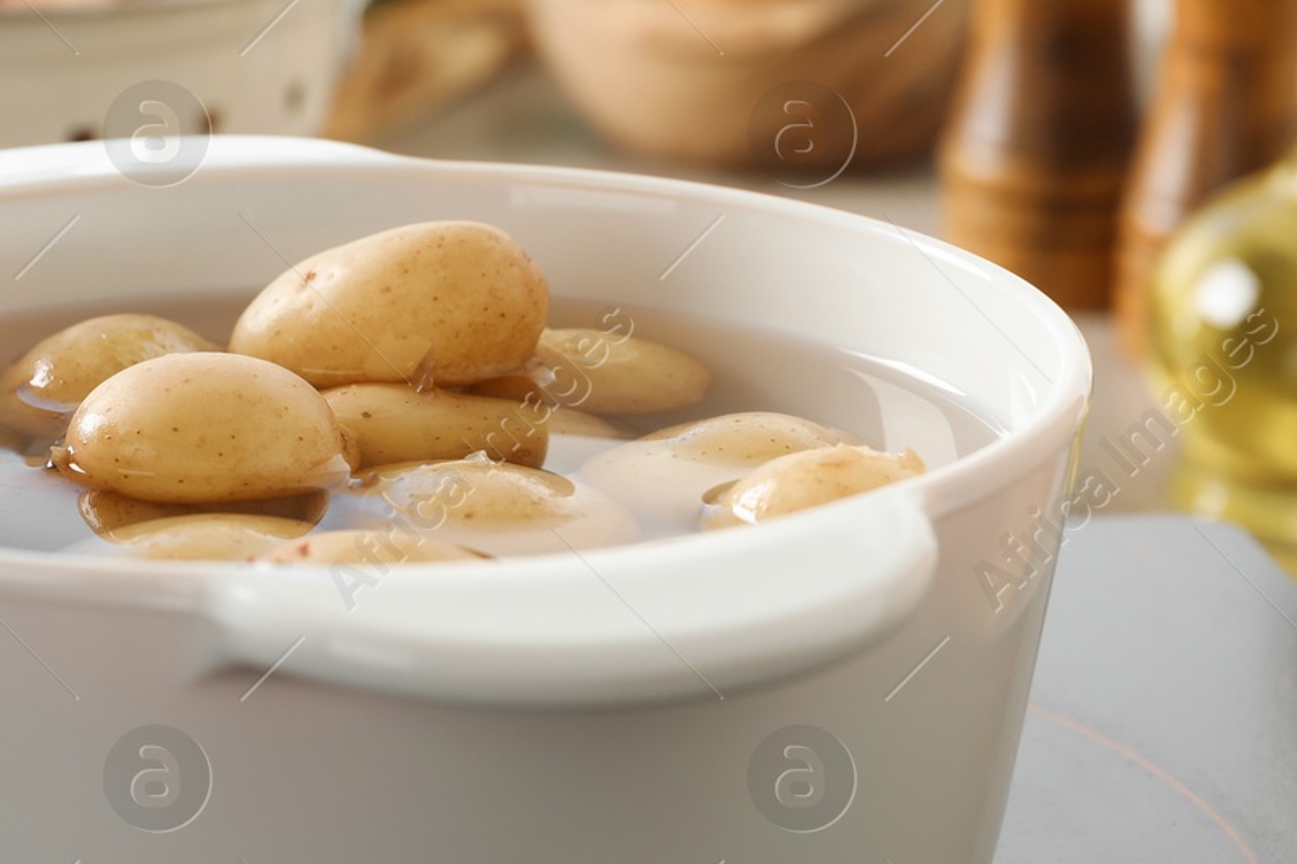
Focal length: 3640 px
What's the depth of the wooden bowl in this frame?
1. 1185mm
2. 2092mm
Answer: 1. 1185mm
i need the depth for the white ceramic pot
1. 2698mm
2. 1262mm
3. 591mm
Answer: 3. 591mm
